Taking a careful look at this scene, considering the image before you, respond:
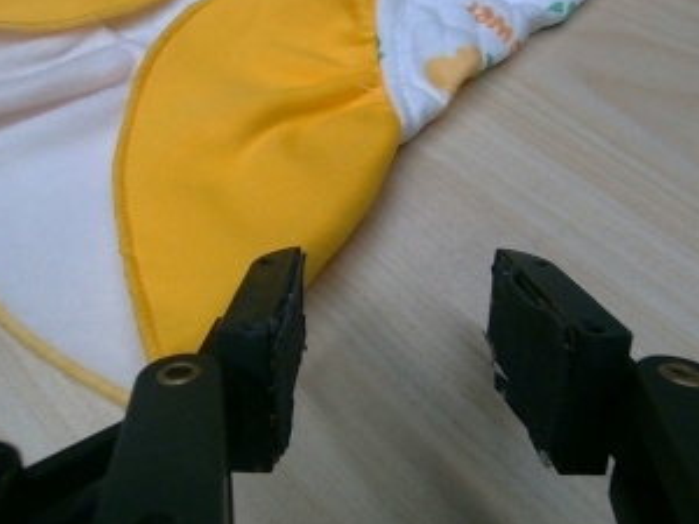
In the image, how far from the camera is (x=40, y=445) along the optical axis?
0.113 m

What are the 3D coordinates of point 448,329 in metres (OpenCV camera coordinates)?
(0.023, 0.016, 0.118)

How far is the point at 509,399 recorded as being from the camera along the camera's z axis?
8.6 cm

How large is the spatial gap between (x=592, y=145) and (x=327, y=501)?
4.48 inches

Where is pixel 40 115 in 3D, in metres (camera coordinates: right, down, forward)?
(-0.096, -0.046, 0.157)

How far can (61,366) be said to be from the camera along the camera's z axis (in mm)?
120

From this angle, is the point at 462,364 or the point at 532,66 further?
the point at 532,66

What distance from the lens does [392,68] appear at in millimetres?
144

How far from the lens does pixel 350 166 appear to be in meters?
0.129

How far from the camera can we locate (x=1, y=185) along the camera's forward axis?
0.146m

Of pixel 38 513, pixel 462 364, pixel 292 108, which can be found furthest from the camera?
pixel 292 108

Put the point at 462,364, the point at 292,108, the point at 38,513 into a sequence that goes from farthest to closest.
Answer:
the point at 292,108
the point at 462,364
the point at 38,513

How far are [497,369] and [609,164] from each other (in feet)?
0.220

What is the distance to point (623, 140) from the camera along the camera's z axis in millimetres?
138

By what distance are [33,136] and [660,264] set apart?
17.9cm

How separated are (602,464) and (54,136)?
0.164 metres

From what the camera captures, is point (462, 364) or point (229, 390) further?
point (462, 364)

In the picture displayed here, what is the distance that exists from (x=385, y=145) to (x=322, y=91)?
25 mm

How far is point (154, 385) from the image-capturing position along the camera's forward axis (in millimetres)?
64

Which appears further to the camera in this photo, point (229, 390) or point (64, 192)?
point (64, 192)

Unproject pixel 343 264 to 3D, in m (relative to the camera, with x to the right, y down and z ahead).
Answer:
(-0.001, 0.001, 0.128)

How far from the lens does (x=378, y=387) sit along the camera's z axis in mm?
113
